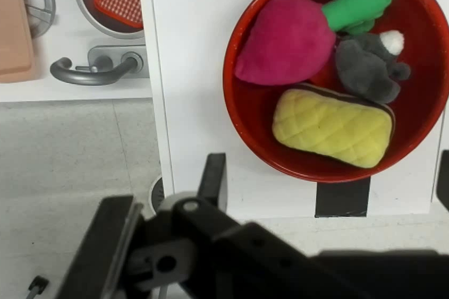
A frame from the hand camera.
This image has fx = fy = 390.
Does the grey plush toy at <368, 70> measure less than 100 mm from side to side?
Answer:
yes
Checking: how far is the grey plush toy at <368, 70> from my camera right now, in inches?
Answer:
approx. 10.5 in
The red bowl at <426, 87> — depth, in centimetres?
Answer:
approx. 28.2 cm
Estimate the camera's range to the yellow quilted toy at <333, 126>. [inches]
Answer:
approx. 10.6 in
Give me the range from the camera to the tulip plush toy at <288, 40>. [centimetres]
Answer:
approx. 25.4 cm
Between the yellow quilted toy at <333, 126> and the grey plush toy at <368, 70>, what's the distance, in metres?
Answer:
approx. 0.045 m
